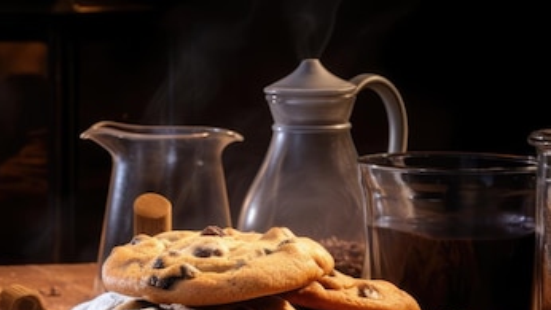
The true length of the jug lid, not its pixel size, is 4cm.
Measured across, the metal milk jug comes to 7cm.
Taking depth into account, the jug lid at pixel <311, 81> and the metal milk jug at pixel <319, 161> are 4cm apart.
